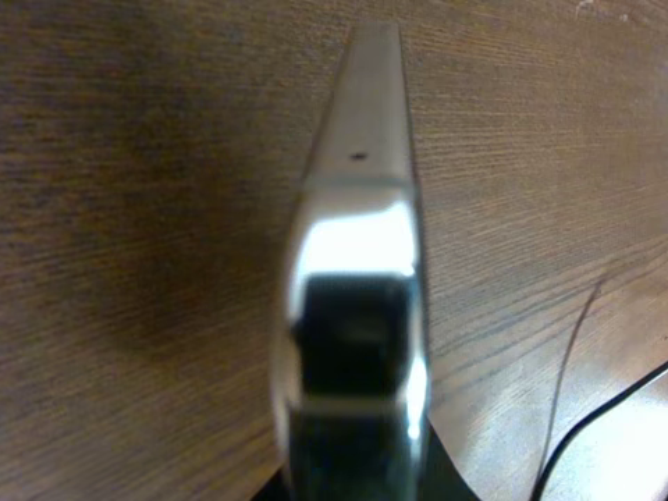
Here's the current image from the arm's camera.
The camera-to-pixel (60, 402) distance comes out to 10.3 cm.
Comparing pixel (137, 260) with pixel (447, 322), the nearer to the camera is pixel (137, 260).
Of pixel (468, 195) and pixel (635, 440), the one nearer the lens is pixel (468, 195).
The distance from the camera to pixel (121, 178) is 10.3 cm.
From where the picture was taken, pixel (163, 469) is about 11.8 cm away.
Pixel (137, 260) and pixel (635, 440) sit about 42.9 cm from each other.
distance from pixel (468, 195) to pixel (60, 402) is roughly 14.4 cm
